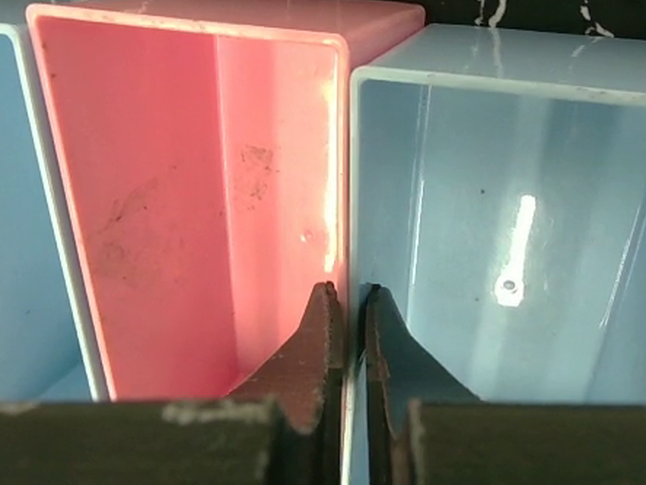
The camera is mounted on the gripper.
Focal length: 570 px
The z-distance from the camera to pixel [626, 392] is 7 inches.
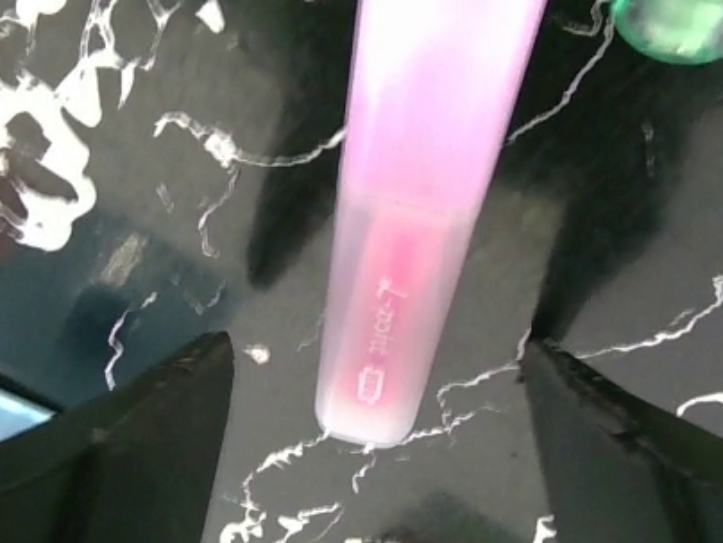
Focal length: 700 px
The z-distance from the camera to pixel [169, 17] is 5 inches.
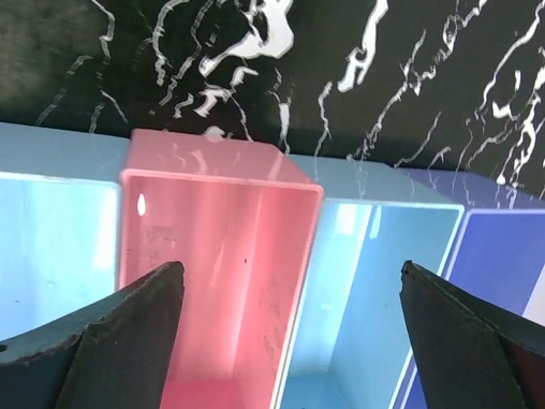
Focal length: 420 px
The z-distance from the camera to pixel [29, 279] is 9 inches.
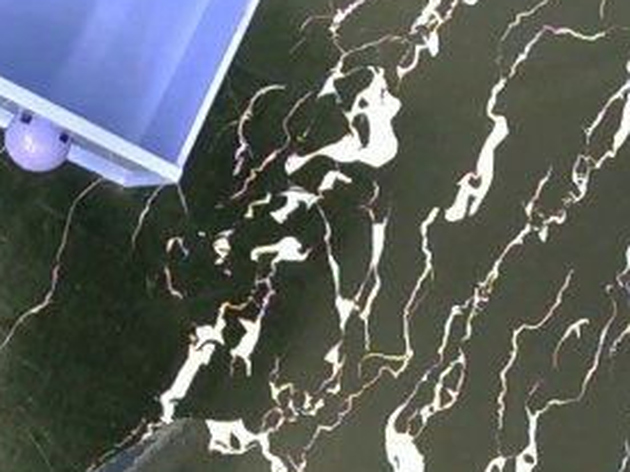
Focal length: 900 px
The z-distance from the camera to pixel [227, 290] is 14 inches.
